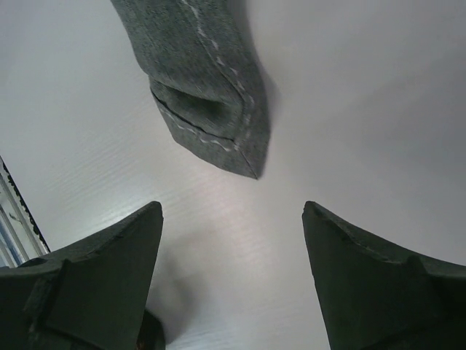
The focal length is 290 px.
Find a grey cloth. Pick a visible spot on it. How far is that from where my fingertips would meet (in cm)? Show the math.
Where the fingertips would meet: at (231, 207), depth: about 14.9 cm
Grey cloth: at (207, 89), depth: about 17.7 cm
Ahead = object depth - fingertip depth = 17.7 - 14.9 = 2.8 cm
Right of the fingertips: about -1.5 cm
Down from the fingertips: about -7.0 cm
Distance = sqrt(ahead^2 + right^2 + down^2) = sqrt(2.8^2 + (-1.5)^2 + (-7.0)^2) = 7.7 cm
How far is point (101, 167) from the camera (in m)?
0.26
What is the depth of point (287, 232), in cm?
20.6
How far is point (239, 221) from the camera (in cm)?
21.9
